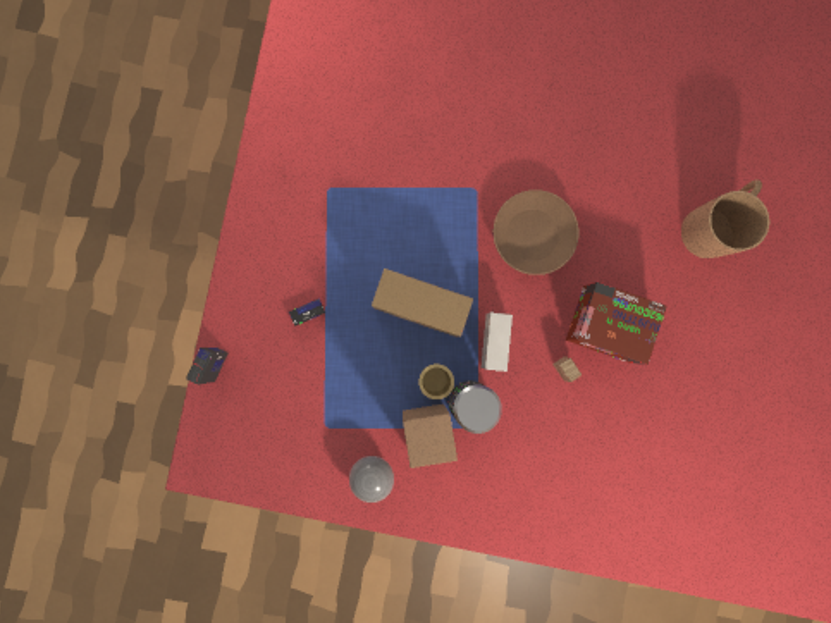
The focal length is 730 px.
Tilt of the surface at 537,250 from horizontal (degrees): 1
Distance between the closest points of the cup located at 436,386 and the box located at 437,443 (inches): 0.5
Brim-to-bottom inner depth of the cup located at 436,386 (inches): 2.5
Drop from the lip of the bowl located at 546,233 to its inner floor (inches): 1.2
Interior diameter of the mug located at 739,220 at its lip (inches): 3.1
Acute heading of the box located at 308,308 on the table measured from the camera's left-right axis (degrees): 24
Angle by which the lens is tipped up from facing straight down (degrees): 3
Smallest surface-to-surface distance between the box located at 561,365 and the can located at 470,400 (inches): 4.2
